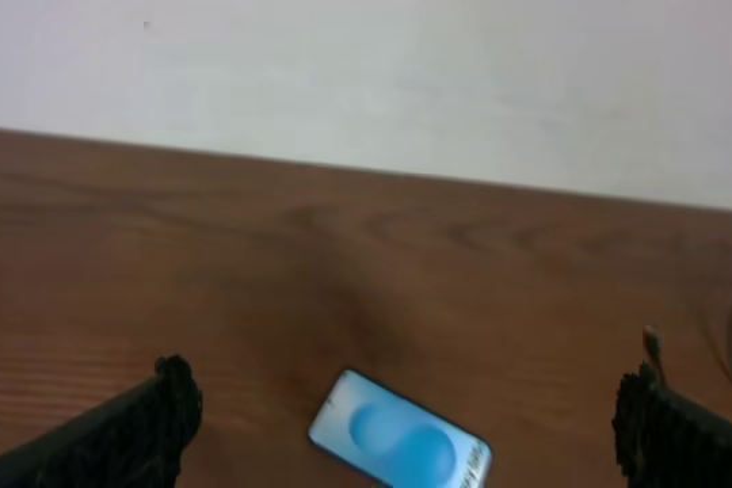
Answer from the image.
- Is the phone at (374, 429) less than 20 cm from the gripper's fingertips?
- no
